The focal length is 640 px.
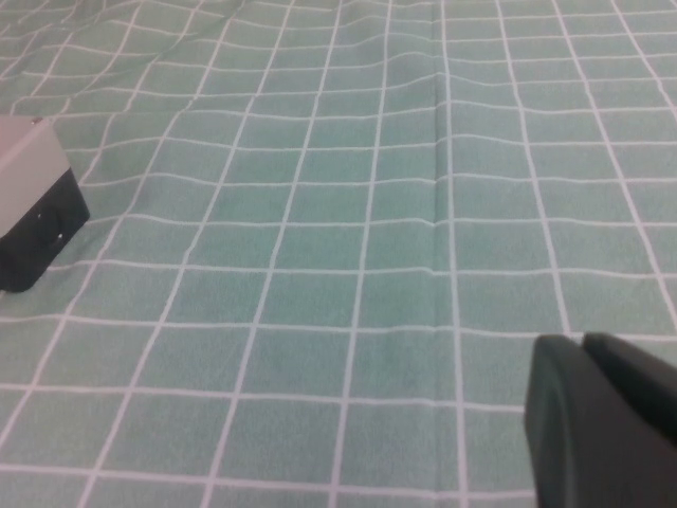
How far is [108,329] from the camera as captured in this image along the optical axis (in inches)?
12.41

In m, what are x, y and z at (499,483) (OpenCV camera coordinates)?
(0.063, 0.082, 0.237)

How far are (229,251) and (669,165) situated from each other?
0.257 meters

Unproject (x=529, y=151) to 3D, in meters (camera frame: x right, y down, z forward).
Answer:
(0.123, -0.068, 0.397)

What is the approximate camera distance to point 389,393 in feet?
0.891

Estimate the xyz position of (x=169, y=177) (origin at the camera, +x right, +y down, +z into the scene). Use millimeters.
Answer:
(-102, -54, 409)

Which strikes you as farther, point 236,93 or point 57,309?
point 236,93

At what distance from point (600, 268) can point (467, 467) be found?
0.131m

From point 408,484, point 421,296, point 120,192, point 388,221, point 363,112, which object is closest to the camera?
point 408,484

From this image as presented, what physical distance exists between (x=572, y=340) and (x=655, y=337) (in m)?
0.035

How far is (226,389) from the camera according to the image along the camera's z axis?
0.281 metres

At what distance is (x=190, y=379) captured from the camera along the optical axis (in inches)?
11.32

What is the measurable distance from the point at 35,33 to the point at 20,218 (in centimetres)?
37.5

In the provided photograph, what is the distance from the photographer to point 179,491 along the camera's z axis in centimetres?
24.7

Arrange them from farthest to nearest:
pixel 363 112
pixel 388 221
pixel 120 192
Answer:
pixel 363 112, pixel 120 192, pixel 388 221

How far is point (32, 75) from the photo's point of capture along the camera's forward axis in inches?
21.72

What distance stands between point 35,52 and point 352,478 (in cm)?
51.6

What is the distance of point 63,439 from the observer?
27.0cm

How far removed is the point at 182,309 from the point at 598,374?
258mm

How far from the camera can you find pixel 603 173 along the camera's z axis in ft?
1.223

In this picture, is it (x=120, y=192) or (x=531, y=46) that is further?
(x=531, y=46)

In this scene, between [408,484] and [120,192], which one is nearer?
[408,484]

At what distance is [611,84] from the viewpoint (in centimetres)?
45.0
